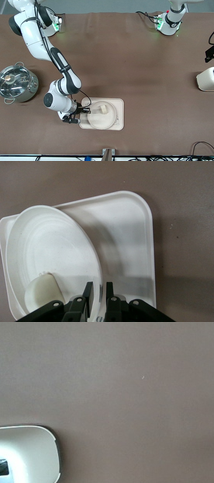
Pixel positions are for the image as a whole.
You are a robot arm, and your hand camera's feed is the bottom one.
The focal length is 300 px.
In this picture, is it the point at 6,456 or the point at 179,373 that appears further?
the point at 179,373

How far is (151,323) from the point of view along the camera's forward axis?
594 millimetres

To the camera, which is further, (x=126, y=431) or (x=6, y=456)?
(x=126, y=431)

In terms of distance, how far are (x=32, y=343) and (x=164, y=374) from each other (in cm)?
26.9

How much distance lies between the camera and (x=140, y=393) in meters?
0.61

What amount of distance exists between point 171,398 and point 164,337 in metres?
0.12

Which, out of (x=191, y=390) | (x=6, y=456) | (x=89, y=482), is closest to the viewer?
(x=6, y=456)

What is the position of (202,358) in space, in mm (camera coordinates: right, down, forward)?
(190, -88, 583)

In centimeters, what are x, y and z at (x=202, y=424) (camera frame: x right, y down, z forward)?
(19.5, 4.4, 59.1)

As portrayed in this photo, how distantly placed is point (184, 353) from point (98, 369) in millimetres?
176

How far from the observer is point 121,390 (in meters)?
0.61

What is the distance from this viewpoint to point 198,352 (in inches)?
22.98

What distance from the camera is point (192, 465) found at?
0.60 metres

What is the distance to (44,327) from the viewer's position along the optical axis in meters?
0.63

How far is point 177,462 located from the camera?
0.60m

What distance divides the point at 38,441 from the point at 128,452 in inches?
7.02

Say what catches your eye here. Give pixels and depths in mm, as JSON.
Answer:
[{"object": "tabletop", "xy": [170, 347], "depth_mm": 591}]

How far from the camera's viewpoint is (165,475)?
610 millimetres
